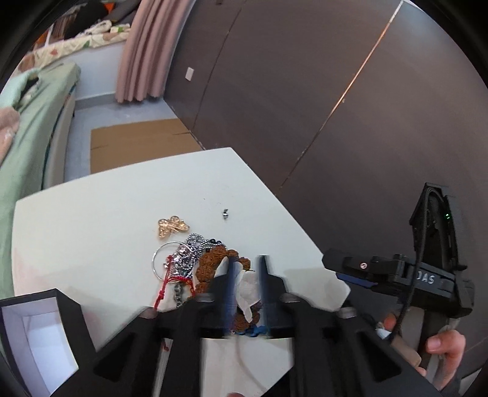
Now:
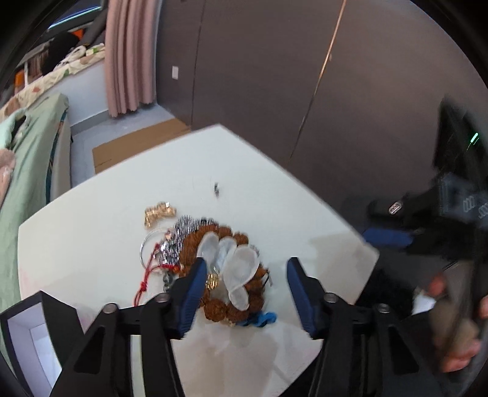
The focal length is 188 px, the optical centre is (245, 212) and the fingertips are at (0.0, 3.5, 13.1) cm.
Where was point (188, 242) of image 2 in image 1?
[205, 261]
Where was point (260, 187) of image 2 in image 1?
[262, 219]
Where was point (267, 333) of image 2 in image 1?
[258, 343]
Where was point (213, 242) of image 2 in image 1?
[226, 264]
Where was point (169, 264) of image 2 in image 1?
[181, 276]
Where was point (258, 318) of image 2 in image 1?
[253, 329]
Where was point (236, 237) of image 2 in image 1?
[242, 261]
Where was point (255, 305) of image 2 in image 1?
[254, 320]
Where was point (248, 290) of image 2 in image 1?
[252, 308]
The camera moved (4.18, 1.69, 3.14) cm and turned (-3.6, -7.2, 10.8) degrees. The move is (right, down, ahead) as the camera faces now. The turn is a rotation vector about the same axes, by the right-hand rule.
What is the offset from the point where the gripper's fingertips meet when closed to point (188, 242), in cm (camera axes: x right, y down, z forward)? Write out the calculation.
Same point in image 1: (205, 261)
Lens distortion: small
With the camera's turn undone = (205, 261) rotated by (3.6, 7.2, -10.8) degrees = (238, 252)
Parallax in x = 238 - 188 = 50 px
Pixels from centre = 238 - 245 = -7 px
Depth = (focal length × move right - pixels from centre × move ahead) / parallax = (188 × 4.18 - (-7) × 3.14) / 50 = (785.84 - (-21.98)) / 50 = 807.82 / 50 = 16.2 cm
Right of the camera ≈ -5.1 cm
Down from the camera ≈ 2.7 cm
Offset = (right, down, depth) - fingertips = (-5.1, 2.7, 16.2) - (0.0, 3.5, 13.1) = (-5.1, -0.8, 3.1) cm
Would closing now pinch that exact spot? no
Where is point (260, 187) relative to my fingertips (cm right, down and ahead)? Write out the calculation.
Same point in image 1: (262, 219)
Lens distortion: small
With the camera's turn undone = (262, 219) rotated by (3.6, 7.2, -10.8) degrees = (286, 202)
Parallax in x = 286 - 260 = 26 px
Pixels from centre = 286 - 245 = 41 px
Depth = (focal length × move right - pixels from centre × move ahead) / parallax = (188 × 4.18 - 41 × 3.14) / 26 = (785.84 - 128.74) / 26 = 657.1 / 26 = 25.3 cm
Right of the camera = (x - centre x) × depth / focal length = (260 - 245) × 25.3 / 188 = 2.0 cm
Down from the camera = (y - centre y) × depth / focal length = (187 - 212) × 25.3 / 188 = -3.4 cm
Offset = (right, down, depth) - fingertips = (2.0, -3.4, 25.3) - (0.0, 3.5, 13.1) = (2.0, -6.9, 12.2) cm
Would closing now pinch that exact spot? no
